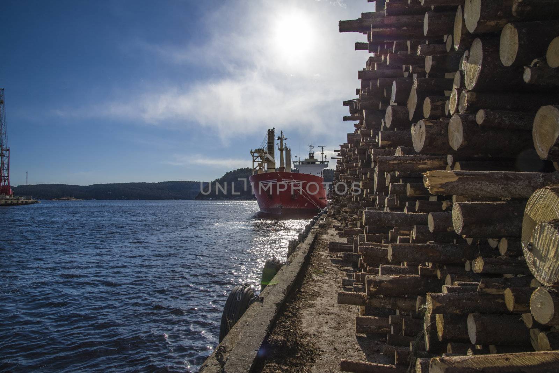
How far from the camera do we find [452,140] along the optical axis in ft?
9.13

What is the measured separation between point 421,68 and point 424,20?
0.82 metres

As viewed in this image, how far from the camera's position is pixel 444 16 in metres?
3.14

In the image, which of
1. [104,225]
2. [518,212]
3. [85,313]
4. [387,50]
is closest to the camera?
[518,212]

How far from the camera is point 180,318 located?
8.55 meters

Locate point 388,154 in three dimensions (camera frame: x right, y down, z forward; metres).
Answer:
(1.72, -0.50, 5.04)

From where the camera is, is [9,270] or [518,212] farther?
[9,270]

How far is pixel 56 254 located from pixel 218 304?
1527 cm

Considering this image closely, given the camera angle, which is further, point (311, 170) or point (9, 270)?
point (311, 170)

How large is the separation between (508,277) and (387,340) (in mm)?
1850

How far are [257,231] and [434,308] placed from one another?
26824 millimetres

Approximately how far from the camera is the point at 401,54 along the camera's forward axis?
4.75 metres

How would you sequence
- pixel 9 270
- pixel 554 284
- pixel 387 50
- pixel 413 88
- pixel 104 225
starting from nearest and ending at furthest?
pixel 554 284
pixel 413 88
pixel 387 50
pixel 9 270
pixel 104 225

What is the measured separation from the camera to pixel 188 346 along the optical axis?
702 centimetres

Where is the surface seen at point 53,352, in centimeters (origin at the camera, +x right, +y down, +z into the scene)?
(-498, 365, 703)

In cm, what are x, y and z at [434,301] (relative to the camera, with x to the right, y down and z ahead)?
(120, 90, 248)

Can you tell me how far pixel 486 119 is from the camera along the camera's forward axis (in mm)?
2475

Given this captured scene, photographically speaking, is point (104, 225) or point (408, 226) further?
point (104, 225)

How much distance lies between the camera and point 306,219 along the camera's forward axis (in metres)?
39.2

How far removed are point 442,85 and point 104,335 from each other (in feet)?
28.5

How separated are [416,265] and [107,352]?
6704 mm

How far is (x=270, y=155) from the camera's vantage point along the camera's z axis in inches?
1930

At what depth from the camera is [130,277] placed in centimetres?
1333
